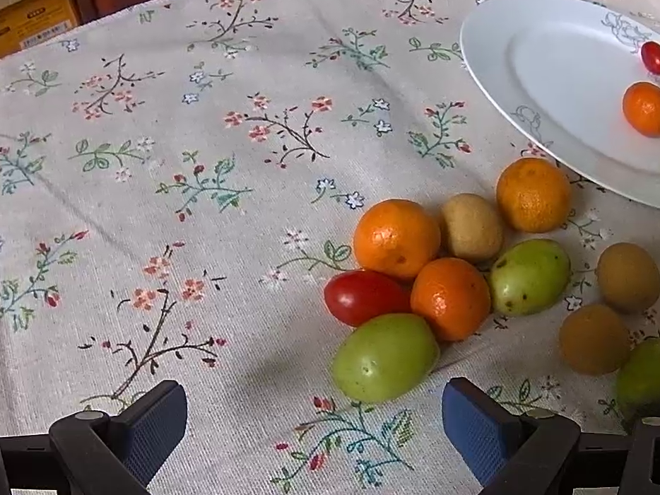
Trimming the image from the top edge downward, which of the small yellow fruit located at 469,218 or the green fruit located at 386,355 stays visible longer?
the green fruit
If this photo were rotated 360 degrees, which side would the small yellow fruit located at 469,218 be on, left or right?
right
